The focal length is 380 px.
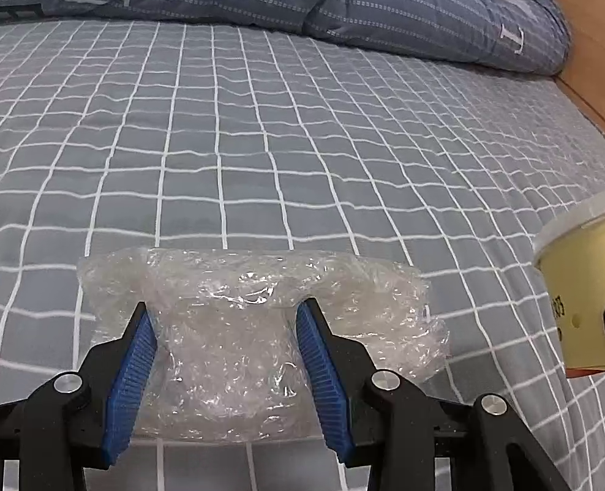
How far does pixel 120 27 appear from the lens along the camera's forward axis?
0.536 m

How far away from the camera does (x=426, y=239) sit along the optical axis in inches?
12.89

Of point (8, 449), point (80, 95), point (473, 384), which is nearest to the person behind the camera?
point (8, 449)

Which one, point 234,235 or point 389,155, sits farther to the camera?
point 389,155

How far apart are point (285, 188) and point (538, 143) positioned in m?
0.597

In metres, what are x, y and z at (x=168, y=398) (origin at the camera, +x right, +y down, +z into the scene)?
(-0.039, 0.048, 0.104)

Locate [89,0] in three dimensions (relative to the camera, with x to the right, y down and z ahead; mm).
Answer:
(-372, -458, 505)

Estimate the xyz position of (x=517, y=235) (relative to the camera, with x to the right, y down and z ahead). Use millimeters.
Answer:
(248, -7, 379)

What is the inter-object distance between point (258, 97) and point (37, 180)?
0.289 meters

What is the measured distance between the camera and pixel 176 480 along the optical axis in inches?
6.25

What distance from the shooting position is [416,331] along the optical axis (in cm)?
14.3

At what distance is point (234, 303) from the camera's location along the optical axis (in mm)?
110

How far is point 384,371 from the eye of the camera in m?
0.085

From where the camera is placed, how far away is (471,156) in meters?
0.478

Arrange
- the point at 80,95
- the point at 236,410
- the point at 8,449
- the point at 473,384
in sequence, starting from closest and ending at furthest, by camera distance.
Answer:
the point at 8,449 → the point at 236,410 → the point at 473,384 → the point at 80,95

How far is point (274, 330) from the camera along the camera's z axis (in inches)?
4.50

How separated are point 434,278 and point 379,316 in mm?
180

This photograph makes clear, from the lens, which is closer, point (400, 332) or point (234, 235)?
point (400, 332)

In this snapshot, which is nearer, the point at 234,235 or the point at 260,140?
the point at 234,235

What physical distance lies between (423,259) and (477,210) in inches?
5.14

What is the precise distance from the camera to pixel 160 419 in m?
0.104

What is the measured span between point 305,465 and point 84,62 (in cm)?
55.0

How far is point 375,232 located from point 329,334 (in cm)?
22.4
